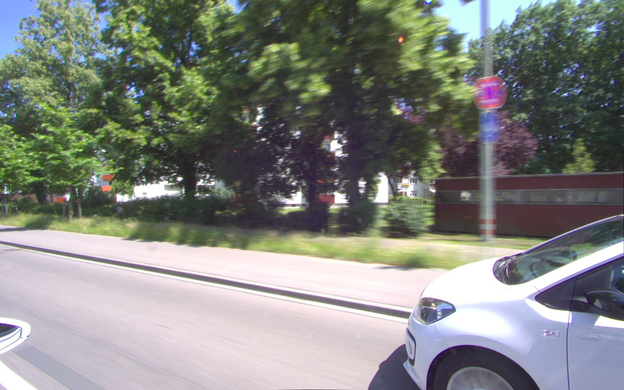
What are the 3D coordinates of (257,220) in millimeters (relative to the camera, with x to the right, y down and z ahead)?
(-2418, 819, 14127)

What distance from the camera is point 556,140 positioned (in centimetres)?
3725

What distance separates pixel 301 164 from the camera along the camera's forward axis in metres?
21.0

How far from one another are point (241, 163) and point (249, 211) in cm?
208

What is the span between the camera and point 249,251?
339 inches

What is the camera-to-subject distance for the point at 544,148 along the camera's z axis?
35.1 meters

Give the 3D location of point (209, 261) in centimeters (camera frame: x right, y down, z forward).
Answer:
(-244, 136, 753)

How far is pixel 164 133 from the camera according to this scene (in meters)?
18.9

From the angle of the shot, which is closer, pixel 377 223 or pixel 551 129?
pixel 377 223

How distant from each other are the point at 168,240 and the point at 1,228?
11375mm

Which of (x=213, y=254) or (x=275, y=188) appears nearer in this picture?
(x=213, y=254)

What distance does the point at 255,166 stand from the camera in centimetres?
1379

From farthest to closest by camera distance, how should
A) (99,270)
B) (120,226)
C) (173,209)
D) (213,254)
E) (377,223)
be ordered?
(173,209) > (120,226) > (377,223) > (213,254) > (99,270)

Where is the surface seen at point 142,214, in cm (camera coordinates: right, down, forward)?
(-996, 74, 1867)

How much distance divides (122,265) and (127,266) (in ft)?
1.01

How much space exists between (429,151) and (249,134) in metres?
12.9

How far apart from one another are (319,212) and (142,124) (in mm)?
12836

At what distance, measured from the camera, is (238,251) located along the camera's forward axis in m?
8.78

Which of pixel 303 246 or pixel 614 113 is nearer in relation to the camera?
pixel 303 246

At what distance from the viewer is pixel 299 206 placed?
1615 inches

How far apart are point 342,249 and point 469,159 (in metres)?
17.7

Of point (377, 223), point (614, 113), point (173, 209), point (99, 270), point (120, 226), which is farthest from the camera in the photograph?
point (614, 113)

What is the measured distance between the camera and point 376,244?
23.7 feet
